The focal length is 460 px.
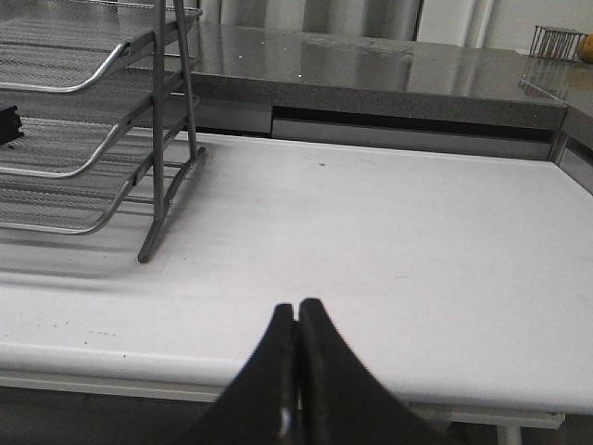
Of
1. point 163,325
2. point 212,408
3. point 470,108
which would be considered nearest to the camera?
point 212,408

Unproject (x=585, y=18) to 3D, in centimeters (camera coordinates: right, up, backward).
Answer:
(79.7, 53.0, -125.4)

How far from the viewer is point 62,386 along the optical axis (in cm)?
33.6

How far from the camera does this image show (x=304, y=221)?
0.521 metres

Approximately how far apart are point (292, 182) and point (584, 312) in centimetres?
35.2

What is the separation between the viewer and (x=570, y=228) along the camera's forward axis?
0.556 meters

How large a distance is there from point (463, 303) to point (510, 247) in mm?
133

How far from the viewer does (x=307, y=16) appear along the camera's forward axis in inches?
50.37

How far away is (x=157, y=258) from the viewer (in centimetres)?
43.5

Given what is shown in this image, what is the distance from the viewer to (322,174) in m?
0.637

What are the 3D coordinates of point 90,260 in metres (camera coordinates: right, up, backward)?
(-0.187, -0.045, -0.422)

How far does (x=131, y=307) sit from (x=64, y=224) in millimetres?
92

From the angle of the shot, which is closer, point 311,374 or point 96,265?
point 311,374

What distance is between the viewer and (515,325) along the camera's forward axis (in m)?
0.392

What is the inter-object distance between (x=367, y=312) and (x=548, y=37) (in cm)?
105.4

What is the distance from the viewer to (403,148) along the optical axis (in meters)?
0.740

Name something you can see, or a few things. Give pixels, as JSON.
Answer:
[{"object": "grey counter", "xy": [388, 74]}]

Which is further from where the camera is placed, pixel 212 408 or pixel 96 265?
pixel 96 265
